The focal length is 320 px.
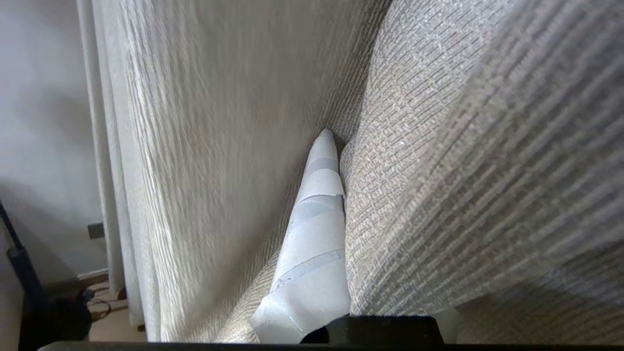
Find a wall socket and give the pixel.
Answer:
(96, 230)

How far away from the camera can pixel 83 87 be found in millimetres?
882

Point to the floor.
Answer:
[97,297]

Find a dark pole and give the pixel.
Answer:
[22,273]

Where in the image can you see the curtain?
(463,170)

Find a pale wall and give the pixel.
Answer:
(39, 97)
